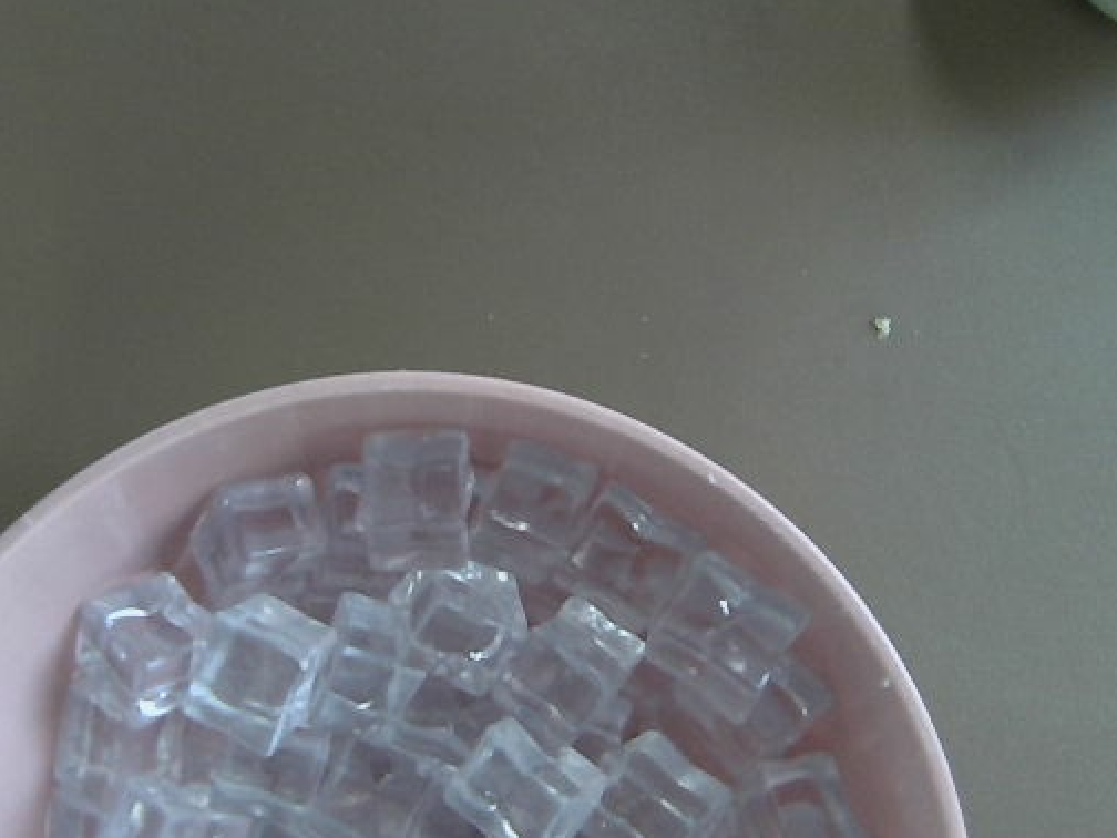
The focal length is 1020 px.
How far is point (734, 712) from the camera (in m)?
0.203
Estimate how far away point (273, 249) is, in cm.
28.3
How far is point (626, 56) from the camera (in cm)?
29.3
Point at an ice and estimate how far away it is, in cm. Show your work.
Pixel: (417, 477)
Edges: (415, 433), (415, 568)
Apparent size = 568 - 433 = 135 px
Physical size: about 3.0 cm
Depth = focal length * physical size / apparent size = 1020 * 3.0 / 135 = 22.7 cm
